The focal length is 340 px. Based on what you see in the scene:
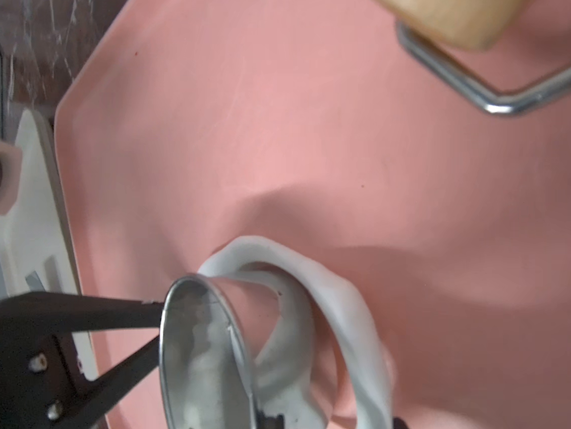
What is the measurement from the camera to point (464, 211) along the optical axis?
8.8 cm

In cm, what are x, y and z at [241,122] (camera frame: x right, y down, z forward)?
(-1.8, -3.6, 15.3)

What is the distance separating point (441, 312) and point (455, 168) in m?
0.039

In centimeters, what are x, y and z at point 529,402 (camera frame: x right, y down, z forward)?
(6.4, 4.6, 7.9)

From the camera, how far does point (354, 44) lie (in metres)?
0.109

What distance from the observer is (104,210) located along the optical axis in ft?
0.934

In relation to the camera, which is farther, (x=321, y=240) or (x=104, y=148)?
(x=104, y=148)

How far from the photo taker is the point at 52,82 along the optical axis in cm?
35.4

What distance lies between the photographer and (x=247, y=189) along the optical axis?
0.505 ft

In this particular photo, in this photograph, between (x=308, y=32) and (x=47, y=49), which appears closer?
(x=308, y=32)

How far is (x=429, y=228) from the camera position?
0.095 m

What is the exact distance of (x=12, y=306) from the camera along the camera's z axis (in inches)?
6.23

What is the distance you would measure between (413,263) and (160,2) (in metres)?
0.171

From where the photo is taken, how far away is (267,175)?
144 millimetres

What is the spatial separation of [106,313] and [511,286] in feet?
0.554

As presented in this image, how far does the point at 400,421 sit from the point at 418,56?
8.3 cm

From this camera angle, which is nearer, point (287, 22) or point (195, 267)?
point (287, 22)

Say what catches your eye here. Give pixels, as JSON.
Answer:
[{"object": "cup", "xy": [205, 376]}, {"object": "dough", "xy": [349, 319]}]
